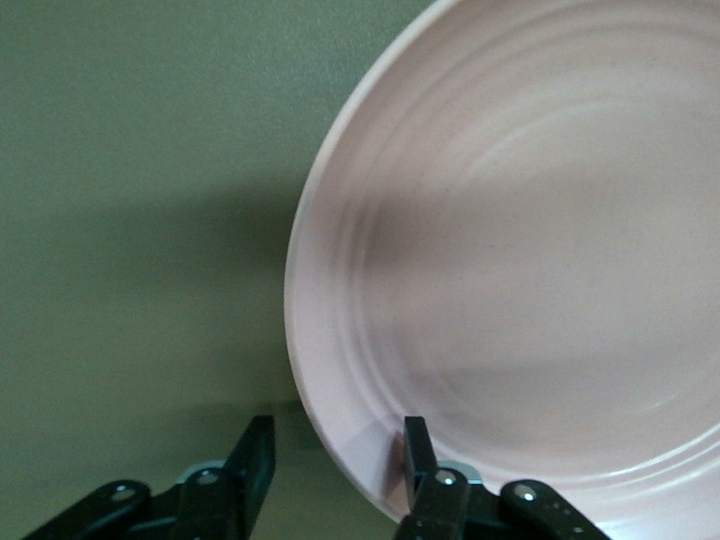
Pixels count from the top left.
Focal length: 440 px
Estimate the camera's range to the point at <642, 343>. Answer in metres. 0.150 metres
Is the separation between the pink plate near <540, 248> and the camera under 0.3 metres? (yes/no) yes
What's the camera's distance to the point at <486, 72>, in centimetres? 12.3 centimetres
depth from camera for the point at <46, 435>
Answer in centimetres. 15.7 centimetres
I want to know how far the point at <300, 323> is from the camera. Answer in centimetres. 12.9 centimetres
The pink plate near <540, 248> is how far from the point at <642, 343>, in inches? 2.1 inches
